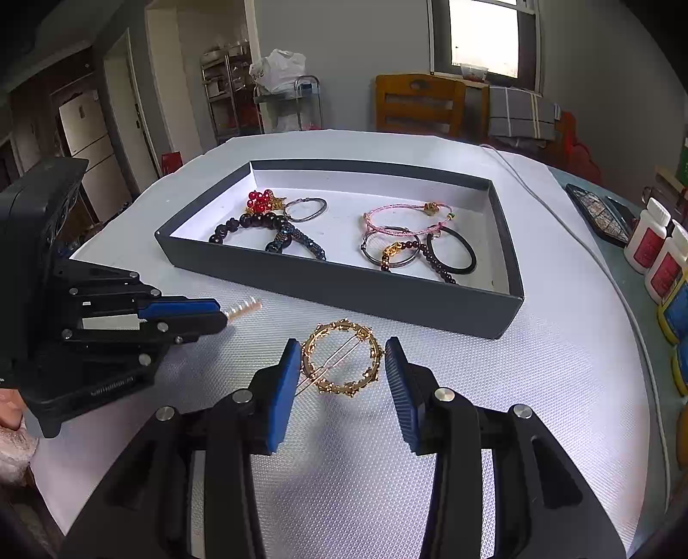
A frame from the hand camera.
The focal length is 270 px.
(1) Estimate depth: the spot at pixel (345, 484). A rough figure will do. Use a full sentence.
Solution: The spot at pixel (345, 484) appears at a camera distance of 99 mm.
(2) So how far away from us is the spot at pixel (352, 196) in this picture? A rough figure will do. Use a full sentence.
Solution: The distance from the camera to the spot at pixel (352, 196) is 285 mm.
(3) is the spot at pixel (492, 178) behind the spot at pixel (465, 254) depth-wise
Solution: yes
